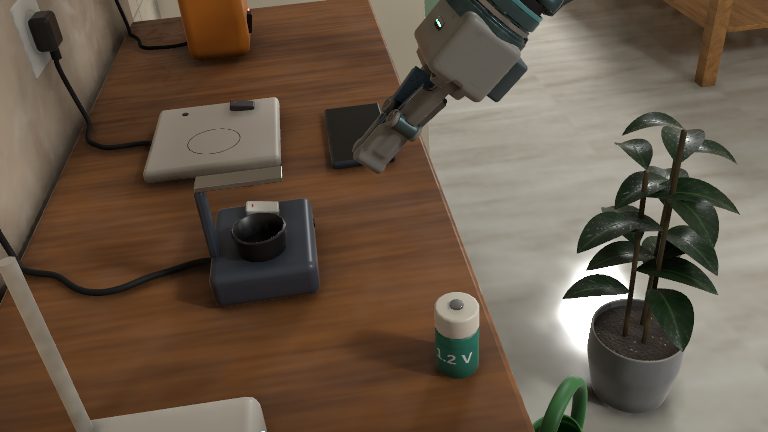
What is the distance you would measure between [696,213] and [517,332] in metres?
0.634

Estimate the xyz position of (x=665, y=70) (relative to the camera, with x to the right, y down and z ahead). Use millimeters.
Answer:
(1126, -582, 2845)

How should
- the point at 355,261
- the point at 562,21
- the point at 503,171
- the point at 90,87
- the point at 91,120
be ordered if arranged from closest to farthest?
the point at 355,261, the point at 91,120, the point at 90,87, the point at 503,171, the point at 562,21

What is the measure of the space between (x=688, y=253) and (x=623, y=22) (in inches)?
91.48

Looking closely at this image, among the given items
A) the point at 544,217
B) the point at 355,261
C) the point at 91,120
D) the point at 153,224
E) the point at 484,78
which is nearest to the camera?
the point at 484,78

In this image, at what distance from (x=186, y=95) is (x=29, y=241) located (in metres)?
0.333

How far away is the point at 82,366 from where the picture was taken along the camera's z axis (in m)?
0.557

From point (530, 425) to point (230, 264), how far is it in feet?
0.895

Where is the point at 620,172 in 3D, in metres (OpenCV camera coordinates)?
(0.748, -0.138, 2.249)

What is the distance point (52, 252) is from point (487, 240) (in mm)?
1455

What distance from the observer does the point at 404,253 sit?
2.122 feet

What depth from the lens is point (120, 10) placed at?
1158mm

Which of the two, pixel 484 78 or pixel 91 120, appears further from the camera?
pixel 91 120

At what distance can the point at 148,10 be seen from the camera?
145.1 centimetres

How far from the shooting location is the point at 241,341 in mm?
568

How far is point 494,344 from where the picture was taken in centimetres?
54.6

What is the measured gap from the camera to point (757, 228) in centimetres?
196.6

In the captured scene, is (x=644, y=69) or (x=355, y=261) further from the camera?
(x=644, y=69)

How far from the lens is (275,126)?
83.9cm

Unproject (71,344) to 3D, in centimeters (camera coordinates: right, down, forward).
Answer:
(-25.4, 10.4, 57.8)

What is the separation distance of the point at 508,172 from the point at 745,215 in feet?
2.286

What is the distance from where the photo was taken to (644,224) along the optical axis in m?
1.269

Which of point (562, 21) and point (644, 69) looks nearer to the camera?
point (644, 69)
